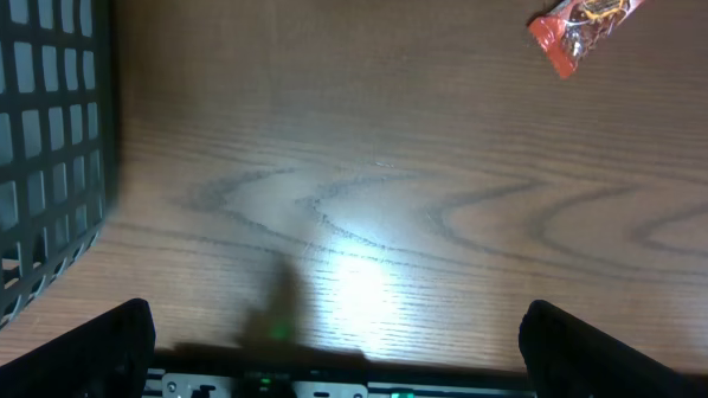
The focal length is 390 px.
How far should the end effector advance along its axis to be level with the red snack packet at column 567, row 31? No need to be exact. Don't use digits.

twenty-five centimetres

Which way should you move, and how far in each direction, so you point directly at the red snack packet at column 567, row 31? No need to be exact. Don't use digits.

eighteen centimetres to the right / five centimetres up

